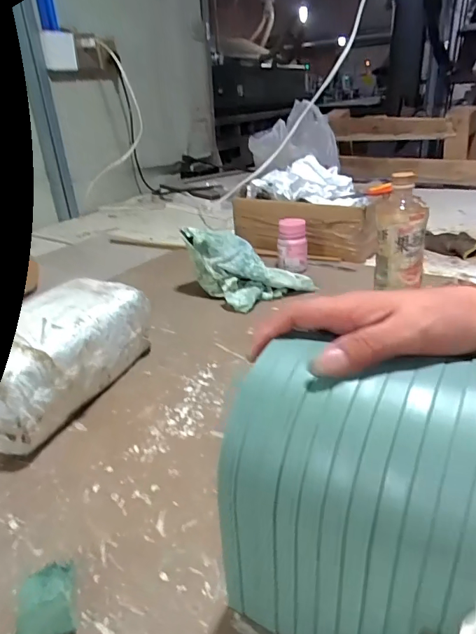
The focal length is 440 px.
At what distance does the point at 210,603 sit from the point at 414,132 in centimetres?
168.9

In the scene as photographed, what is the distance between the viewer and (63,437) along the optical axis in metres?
0.479

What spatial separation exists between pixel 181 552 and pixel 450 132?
1664 mm

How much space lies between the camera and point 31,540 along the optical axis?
14.31 inches

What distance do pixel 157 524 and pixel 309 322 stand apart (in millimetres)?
227

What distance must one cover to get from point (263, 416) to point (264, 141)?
137.9 centimetres

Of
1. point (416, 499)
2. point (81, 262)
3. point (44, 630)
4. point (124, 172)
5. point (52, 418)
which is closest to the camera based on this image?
point (416, 499)

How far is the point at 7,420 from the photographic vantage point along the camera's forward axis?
0.416m

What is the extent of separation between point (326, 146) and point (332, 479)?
4.452ft

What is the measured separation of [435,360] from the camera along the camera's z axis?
0.246m

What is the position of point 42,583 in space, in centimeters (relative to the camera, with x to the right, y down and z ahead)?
(-13.8, 18.7, 30.9)

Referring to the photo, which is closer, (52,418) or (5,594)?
(5,594)

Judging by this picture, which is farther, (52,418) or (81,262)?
(81,262)

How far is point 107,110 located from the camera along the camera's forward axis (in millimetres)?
1592

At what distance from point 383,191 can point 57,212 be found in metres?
1.034

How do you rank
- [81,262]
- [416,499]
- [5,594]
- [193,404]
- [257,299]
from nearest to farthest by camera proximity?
[416,499] → [5,594] → [193,404] → [257,299] → [81,262]

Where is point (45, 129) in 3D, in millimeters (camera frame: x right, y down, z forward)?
(-601, -583, 1366)

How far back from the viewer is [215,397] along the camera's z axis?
525 mm

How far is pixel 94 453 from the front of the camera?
452mm

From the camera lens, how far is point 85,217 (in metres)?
1.518

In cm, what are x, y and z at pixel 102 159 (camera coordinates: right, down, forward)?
(-53.3, -62.2, 172.7)

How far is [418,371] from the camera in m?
0.239

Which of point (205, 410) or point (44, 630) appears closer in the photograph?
point (44, 630)
